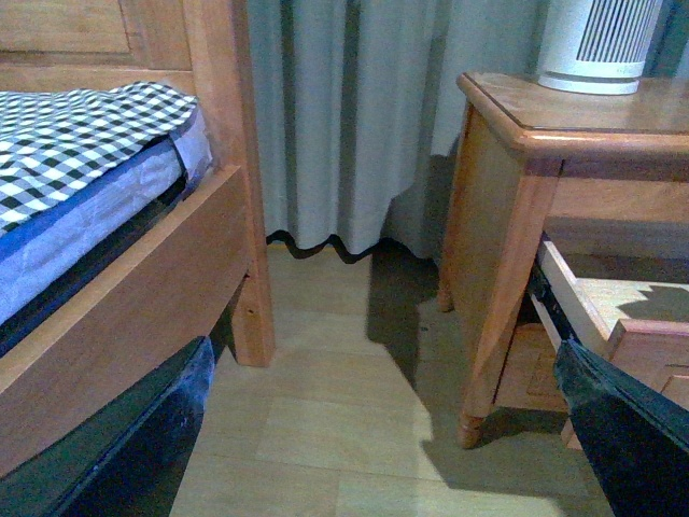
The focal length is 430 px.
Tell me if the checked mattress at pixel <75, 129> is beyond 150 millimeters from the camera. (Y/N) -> Y
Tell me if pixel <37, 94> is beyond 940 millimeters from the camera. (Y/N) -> N
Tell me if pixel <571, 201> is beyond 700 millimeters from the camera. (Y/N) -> N
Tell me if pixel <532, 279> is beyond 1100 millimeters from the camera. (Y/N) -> N
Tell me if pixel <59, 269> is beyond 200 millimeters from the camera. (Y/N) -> Y
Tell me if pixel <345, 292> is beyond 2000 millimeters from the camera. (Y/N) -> N
